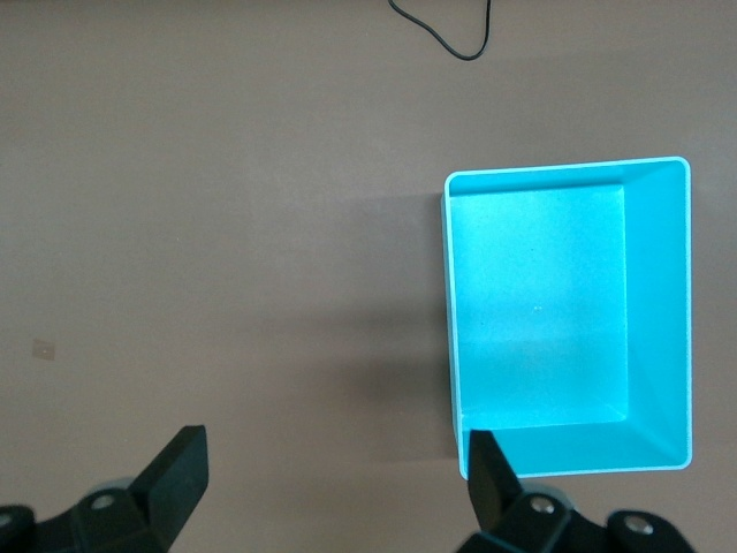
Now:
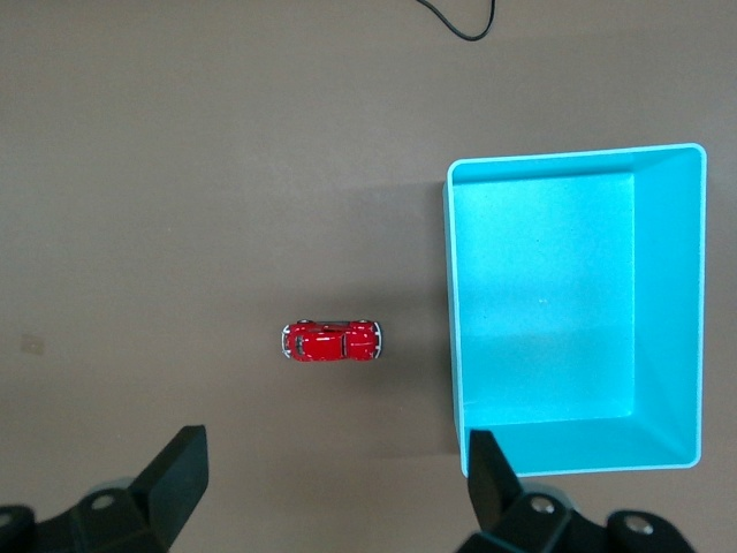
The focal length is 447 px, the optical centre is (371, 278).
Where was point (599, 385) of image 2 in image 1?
[594, 390]
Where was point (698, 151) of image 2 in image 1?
[682, 164]
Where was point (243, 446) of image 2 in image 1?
[247, 450]
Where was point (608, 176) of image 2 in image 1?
[599, 188]
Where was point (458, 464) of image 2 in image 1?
[457, 468]
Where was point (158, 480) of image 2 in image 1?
on the gripper
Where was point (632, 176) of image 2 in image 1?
[622, 188]
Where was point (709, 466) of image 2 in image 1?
[700, 467]
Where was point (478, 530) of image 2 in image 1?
on the gripper
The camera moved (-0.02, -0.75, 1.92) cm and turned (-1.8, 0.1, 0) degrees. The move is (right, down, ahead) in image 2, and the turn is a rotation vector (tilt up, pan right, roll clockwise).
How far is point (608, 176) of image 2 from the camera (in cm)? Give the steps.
Match in image 1: (599, 188)
Lens distortion: small
Corrected for the turn = (599, 188) rotated by (1.8, -0.1, 0) degrees = (600, 173)
Shift in x = 600 - 608 = -8 px, too small to triangulate
Depth ≈ 50.7 cm
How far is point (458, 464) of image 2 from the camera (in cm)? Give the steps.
Match in image 1: (457, 468)
Lens distortion: small
Corrected for the turn = (457, 468) rotated by (1.8, -0.1, 0) degrees = (455, 452)
Shift in y = 452 - 464 = -12 px
Pixels from centre = 452 - 278 = 174 px
Depth = (focal length × move down - pixels from centre × move ahead) / shift = (447 × (-0.75) - 174 × 1.92) / (-12) = (-335.25 - 334.08) / (-12) = -669.33 / (-12) = 55.8 cm
